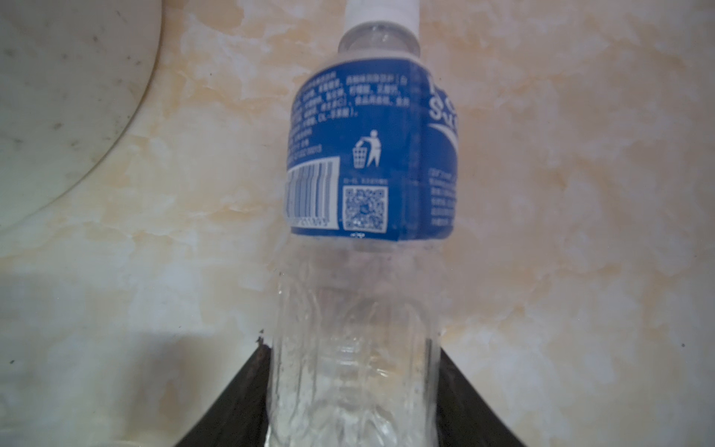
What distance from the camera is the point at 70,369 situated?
0.368ft

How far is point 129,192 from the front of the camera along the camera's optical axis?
4.77 inches

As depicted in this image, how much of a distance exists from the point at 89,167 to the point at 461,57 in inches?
7.92

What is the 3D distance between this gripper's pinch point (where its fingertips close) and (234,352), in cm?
6.0

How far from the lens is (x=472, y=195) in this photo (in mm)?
140

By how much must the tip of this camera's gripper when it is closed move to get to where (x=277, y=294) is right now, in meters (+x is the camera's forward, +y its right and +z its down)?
(0.030, -0.033, -0.012)

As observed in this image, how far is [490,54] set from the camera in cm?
14.9

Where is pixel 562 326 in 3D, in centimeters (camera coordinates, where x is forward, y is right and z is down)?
(14.0, 12.1, 6.0)

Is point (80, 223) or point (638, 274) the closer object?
point (80, 223)

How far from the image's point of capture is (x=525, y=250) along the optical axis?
0.463 feet

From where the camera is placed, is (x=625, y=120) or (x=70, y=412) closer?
(x=70, y=412)

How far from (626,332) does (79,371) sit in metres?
0.282

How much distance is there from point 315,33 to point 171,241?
12.6 centimetres

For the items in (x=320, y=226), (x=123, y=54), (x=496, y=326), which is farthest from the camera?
(x=496, y=326)

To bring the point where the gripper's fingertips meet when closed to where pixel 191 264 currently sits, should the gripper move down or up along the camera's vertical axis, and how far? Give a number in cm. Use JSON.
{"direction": "up", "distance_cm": 2.7}

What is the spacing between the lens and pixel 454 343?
132 millimetres

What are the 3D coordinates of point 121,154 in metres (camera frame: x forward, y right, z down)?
(0.122, -0.110, -0.026)

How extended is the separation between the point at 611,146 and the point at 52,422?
0.319m

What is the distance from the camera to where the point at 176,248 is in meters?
0.121

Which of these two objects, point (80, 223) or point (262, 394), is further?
point (80, 223)

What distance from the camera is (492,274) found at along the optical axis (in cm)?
13.8

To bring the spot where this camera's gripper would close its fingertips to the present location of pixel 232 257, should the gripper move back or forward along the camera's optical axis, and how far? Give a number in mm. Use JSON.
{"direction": "forward", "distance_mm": 29}

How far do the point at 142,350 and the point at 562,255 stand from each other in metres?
0.222

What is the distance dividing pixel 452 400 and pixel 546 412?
0.117 m

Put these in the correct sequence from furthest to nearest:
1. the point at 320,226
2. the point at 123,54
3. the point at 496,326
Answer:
the point at 496,326
the point at 123,54
the point at 320,226

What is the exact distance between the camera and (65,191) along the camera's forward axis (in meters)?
0.116

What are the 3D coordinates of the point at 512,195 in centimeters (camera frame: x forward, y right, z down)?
(14.3, 9.5, -0.9)
